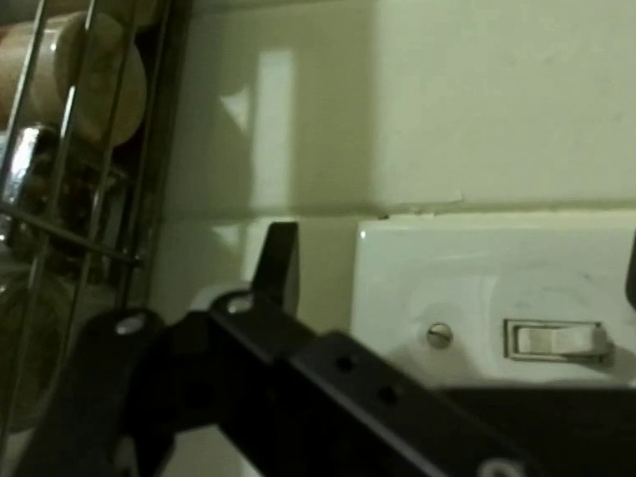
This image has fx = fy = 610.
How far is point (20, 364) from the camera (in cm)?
15.8
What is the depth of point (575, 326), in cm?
16.6
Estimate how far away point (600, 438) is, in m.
0.09
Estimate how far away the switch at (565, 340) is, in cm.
15.5
